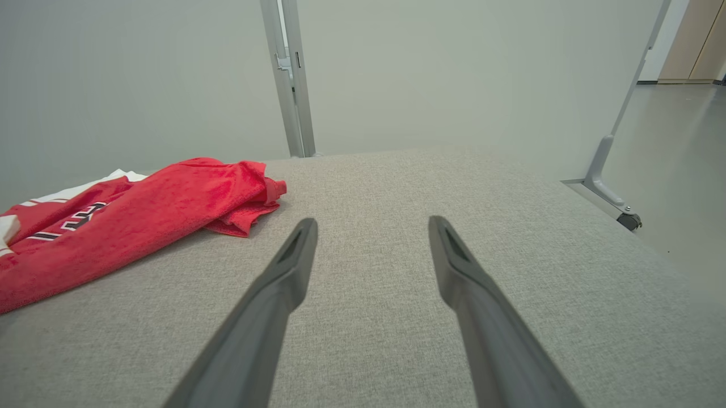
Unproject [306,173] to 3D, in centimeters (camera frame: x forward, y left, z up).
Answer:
(41.9, 8.3, 4.5)

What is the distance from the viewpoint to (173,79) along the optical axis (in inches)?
26.03

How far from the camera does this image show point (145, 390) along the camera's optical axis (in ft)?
0.573

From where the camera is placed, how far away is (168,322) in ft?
0.692

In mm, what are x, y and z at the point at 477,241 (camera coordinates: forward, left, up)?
(283, -116, -38)

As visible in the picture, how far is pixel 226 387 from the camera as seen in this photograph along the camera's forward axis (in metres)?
0.053

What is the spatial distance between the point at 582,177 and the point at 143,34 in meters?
1.360

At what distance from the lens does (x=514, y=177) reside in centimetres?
40.3

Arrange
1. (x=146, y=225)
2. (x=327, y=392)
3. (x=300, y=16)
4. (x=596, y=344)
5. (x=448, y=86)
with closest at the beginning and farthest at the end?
(x=327, y=392) → (x=596, y=344) → (x=146, y=225) → (x=300, y=16) → (x=448, y=86)

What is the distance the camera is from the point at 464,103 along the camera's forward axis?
787 millimetres

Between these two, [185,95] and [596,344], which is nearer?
[596,344]

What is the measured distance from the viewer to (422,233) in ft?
0.957

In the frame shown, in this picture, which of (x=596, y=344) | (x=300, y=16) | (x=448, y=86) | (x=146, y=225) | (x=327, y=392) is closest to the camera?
(x=327, y=392)

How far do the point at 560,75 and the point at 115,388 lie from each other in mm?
1049

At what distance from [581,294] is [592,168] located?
977mm

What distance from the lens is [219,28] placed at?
0.619 meters

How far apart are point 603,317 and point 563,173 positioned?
3.060 ft

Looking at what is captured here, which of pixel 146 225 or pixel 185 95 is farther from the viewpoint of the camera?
pixel 185 95

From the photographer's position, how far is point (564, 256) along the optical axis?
265 millimetres

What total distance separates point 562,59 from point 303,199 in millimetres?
834

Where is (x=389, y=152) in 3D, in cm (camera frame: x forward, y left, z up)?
(50.0, -4.9, 9.0)

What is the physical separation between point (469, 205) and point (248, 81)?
62.0 cm

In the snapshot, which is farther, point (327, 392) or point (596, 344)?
point (596, 344)
